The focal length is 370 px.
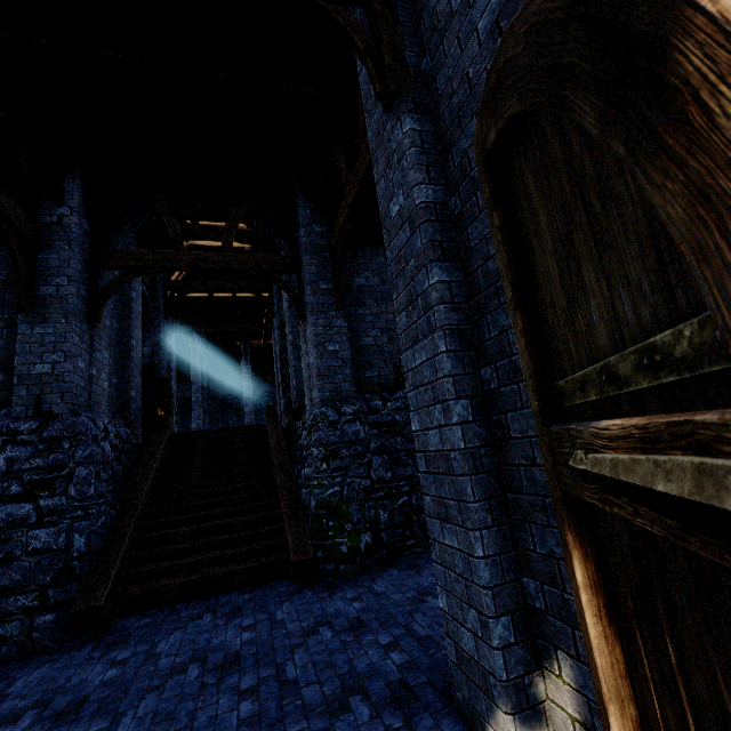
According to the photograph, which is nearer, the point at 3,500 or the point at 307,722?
the point at 307,722

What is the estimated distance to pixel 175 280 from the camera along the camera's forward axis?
50.7 ft

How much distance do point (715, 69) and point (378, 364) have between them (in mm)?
8302

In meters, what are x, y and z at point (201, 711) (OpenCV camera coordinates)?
(-1.52, 3.20, 3.38)

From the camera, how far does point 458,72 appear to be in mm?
2961

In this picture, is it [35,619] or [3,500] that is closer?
[35,619]

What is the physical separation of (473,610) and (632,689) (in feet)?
5.49

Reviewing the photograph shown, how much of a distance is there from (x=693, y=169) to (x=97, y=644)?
7389mm

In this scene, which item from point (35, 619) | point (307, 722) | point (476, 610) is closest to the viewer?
point (476, 610)

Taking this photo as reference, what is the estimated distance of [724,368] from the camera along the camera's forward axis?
21.4 inches

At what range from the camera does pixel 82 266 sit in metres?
7.35

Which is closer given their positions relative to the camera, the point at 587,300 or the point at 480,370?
the point at 587,300

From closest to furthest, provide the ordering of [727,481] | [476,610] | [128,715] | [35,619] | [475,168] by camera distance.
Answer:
[727,481] < [476,610] < [475,168] < [128,715] < [35,619]

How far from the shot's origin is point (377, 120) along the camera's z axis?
12.7 feet

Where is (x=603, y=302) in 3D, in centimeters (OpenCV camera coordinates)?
(59, -16, 91)

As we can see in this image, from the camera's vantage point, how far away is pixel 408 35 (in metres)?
3.58

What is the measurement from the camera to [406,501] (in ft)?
24.3

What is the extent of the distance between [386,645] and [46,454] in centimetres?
605

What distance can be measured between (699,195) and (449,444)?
8.35 feet

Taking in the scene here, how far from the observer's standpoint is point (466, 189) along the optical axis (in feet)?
9.67

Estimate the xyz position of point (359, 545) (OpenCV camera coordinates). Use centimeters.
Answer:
(-12, 330, 671)

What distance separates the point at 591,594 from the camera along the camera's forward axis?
1.25 meters

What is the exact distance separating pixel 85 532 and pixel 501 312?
7107 millimetres
